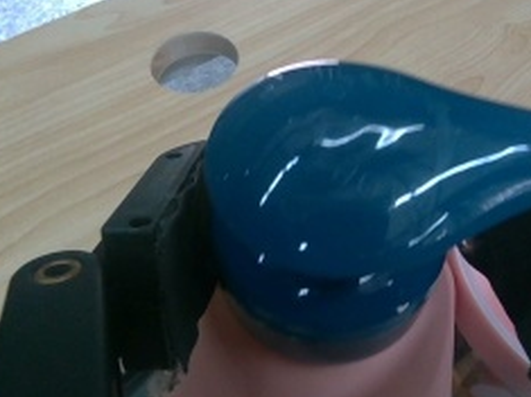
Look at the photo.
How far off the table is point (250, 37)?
about 0.0 cm
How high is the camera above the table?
about 19.8 cm
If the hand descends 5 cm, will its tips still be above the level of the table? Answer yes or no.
yes
